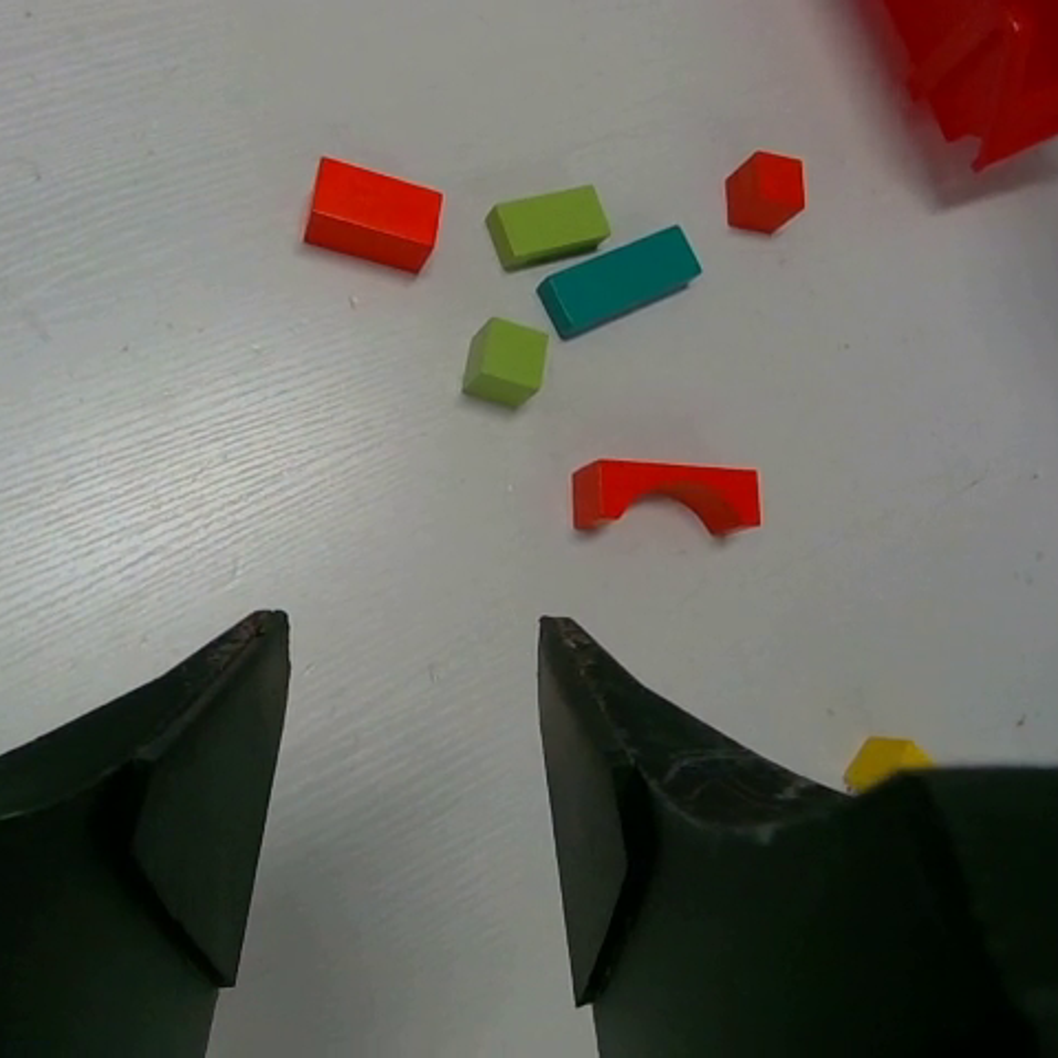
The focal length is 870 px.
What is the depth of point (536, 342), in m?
0.346
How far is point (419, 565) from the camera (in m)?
0.342
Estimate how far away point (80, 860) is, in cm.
6.9
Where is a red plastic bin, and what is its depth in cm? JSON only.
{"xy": [1012, 76], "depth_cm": 39.2}
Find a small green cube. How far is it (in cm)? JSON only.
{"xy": [503, 364], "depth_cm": 34.0}
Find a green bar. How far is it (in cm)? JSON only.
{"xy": [552, 225], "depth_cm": 37.0}
